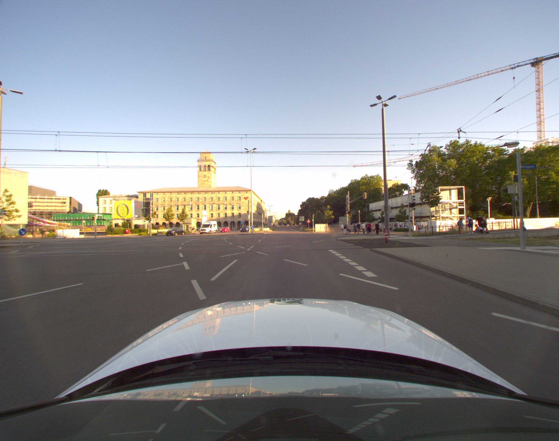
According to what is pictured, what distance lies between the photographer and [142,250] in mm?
12346

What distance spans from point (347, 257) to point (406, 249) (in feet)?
10.4

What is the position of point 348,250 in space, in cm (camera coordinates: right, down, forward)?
(339, 159, 1091)

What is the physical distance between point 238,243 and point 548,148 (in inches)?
2448

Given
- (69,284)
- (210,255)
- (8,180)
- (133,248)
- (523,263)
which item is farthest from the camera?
(8,180)

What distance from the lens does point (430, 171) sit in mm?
55703

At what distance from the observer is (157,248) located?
13.8 meters

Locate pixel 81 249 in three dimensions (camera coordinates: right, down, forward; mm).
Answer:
(-13928, 2024, 14425)

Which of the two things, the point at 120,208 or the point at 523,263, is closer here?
the point at 523,263

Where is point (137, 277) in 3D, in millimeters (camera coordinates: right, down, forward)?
(-4173, 1650, 5992)

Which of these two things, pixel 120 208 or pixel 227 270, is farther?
pixel 120 208

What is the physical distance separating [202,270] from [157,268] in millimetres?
1805

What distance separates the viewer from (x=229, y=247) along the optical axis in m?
13.2

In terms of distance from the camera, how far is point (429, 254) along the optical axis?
7.96 meters

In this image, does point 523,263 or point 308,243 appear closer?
point 523,263

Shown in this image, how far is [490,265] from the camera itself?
5.92m

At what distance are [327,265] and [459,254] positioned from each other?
5.03 meters

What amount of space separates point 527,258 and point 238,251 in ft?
36.8

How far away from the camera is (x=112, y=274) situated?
6386 millimetres

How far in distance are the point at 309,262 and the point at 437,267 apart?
152 inches

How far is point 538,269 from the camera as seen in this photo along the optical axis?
5.35 meters

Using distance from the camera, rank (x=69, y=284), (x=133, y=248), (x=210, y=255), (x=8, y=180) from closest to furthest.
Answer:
(x=69, y=284)
(x=210, y=255)
(x=133, y=248)
(x=8, y=180)

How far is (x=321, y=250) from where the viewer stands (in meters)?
11.2
